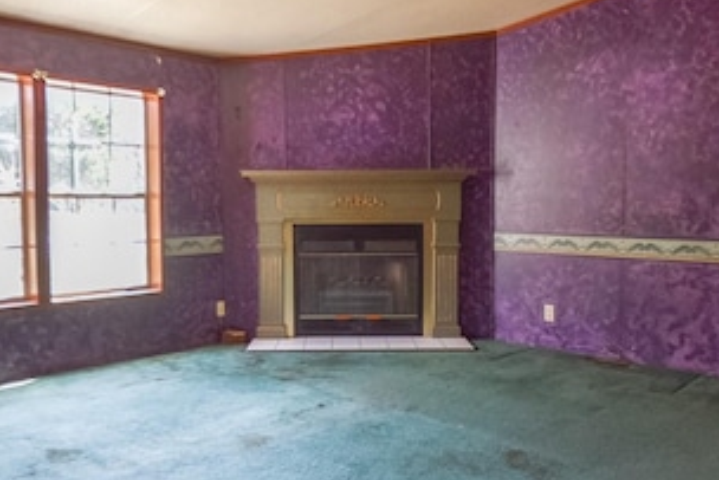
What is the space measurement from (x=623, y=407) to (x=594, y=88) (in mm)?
2232

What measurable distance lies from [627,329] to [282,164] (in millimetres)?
2845

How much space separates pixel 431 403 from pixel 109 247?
2643 millimetres

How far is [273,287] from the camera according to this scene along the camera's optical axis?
538cm

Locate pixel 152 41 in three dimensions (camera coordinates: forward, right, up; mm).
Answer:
(4972, -1490, 1428)

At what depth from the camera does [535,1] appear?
15.3 feet

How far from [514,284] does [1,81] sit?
3.79 meters

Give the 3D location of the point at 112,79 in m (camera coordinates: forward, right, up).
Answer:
(4.82, -1.73, 1.12)

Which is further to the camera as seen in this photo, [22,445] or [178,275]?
[178,275]

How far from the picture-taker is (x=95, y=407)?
12.0ft

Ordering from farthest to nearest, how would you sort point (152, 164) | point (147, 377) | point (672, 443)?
point (152, 164) > point (147, 377) > point (672, 443)

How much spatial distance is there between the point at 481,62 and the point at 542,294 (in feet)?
6.00

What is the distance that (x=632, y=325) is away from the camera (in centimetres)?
457

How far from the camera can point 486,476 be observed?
2.69 m

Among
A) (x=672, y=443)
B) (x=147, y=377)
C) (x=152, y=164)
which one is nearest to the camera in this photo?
(x=672, y=443)

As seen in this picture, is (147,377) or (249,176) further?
(249,176)

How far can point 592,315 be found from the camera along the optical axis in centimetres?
478

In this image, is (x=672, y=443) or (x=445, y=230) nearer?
(x=672, y=443)

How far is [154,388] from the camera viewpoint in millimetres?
4020

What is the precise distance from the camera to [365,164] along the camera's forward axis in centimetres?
547

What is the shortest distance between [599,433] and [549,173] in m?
2.29

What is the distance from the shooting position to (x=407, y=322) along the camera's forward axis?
17.8 feet

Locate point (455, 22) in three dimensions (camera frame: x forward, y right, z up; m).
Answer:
(5.00, 0.69, 1.57)
